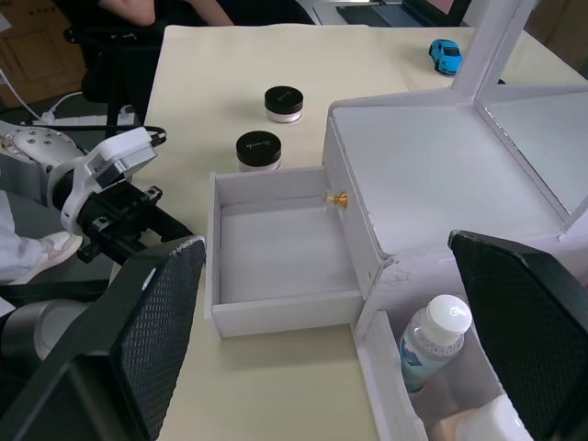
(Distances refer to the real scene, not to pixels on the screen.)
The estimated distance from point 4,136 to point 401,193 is 331 mm.
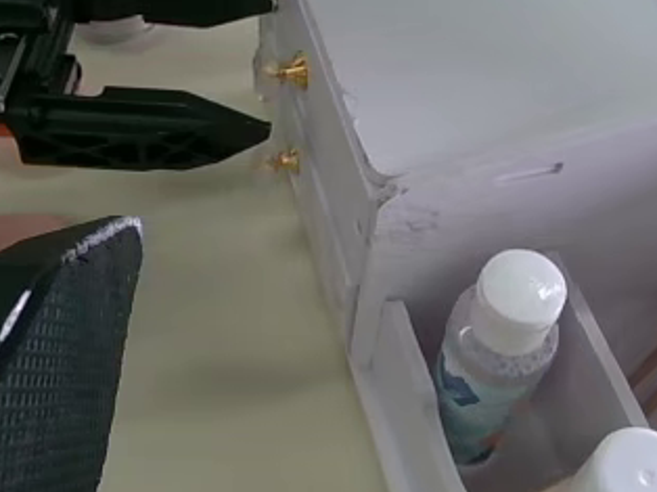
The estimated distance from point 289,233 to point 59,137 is 123 mm.
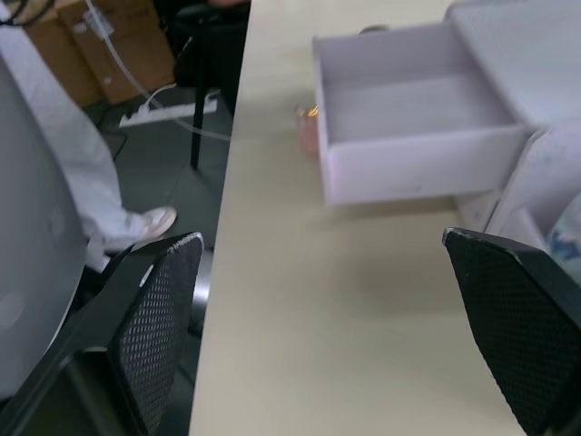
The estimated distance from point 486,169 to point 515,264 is 164 mm.
